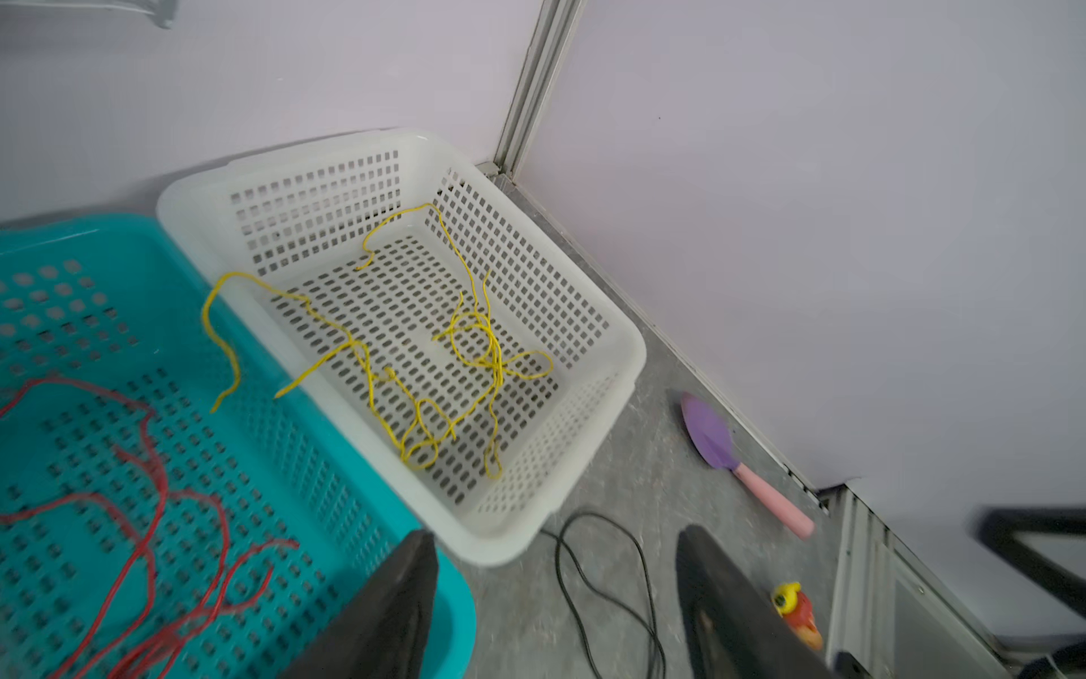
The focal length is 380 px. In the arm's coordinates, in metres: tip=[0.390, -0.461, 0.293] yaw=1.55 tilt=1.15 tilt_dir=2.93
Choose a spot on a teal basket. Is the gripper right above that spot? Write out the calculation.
Teal basket: at (103, 293)
Where the gripper would land: (411, 616)
Error right in the image ≈ -0.247 m
Error up in the image ≈ 0.168 m
Image right, in the arm's axes = (cos(yaw), sin(yaw)) = (cos(1.55), sin(1.55)) = (0.021, 1.000)
Image up, in the arm's axes = (-sin(yaw), cos(yaw)) = (-1.000, 0.021)
Move = error right × image right + error up × image up = -0.247 × (0.021, 1.000) + 0.168 × (-1.000, 0.021) = (-0.173, -0.243) m
New position = tip + move = (0.390, -0.461) + (-0.173, -0.243) = (0.217, -0.704) m
Distance to move = √((-0.173)² + (-0.243)²) = 0.298 m
Lined up (within 0.02 m)? 0.298 ≥ 0.02, so no
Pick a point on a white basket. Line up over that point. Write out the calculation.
White basket: at (276, 215)
Where the gripper would land: (411, 616)
Error right in the image ≈ -0.179 m
Error up in the image ≈ 0.272 m
Image right, in the arm's axes = (cos(yaw), sin(yaw)) = (cos(1.55), sin(1.55)) = (0.021, 1.000)
Image up, in the arm's axes = (-sin(yaw), cos(yaw)) = (-1.000, 0.021)
Move = error right × image right + error up × image up = -0.179 × (0.021, 1.000) + 0.272 × (-1.000, 0.021) = (-0.276, -0.173) m
New position = tip + move = (0.390, -0.461) + (-0.276, -0.173) = (0.114, -0.634) m
Distance to move = √((-0.276)² + (-0.173)²) = 0.326 m
Already lined up (within 0.02 m)? 0.326 ≥ 0.02, so no
